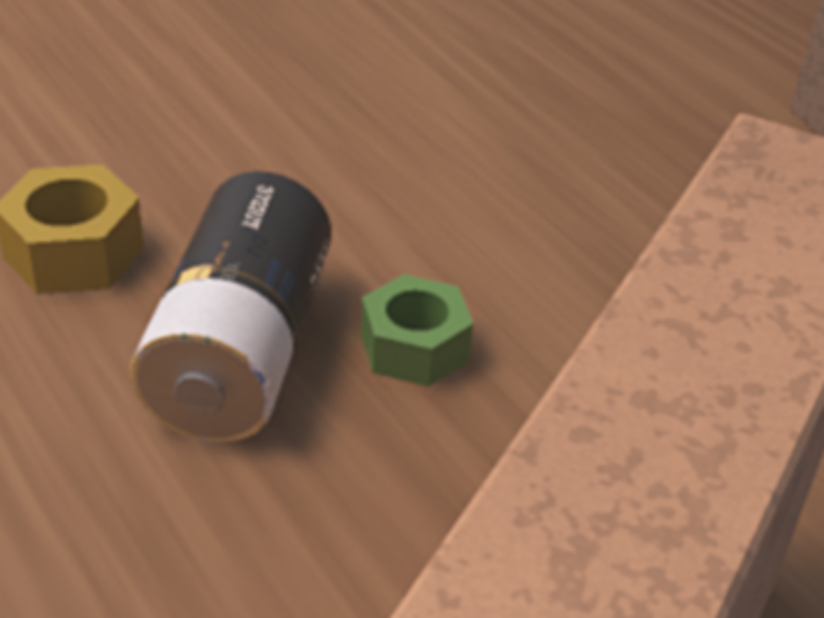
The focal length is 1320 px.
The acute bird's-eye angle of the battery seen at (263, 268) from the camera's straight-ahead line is 7°.
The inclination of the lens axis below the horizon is 40°.
